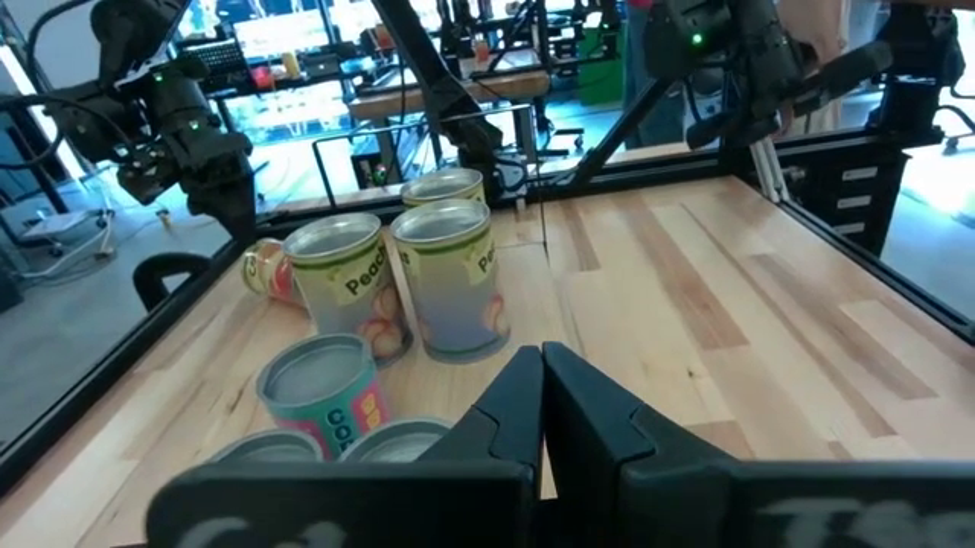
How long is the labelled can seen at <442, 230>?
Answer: around 4.5in
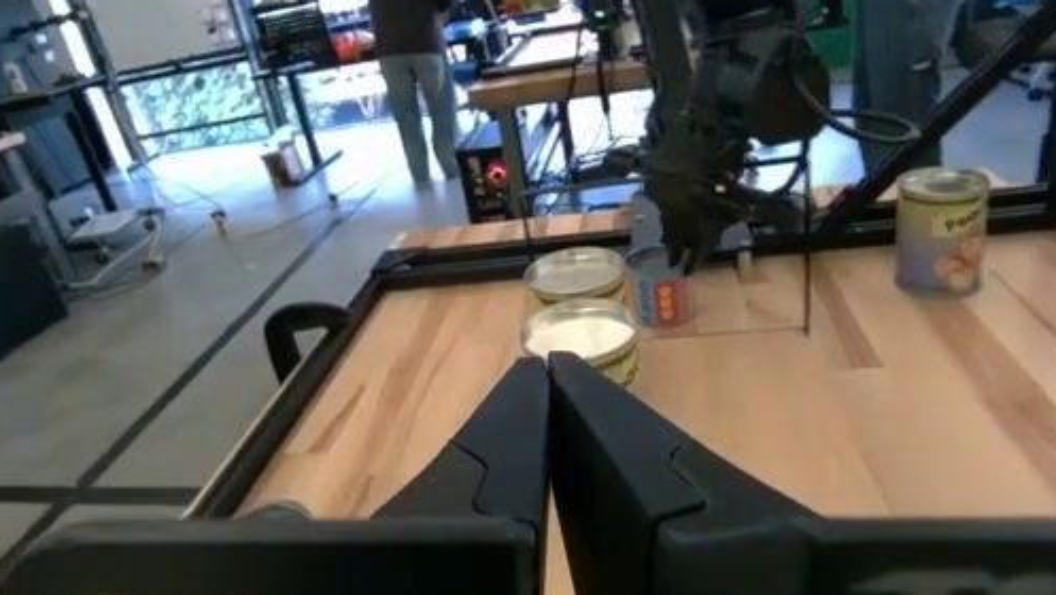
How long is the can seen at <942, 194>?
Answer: around 4.3in
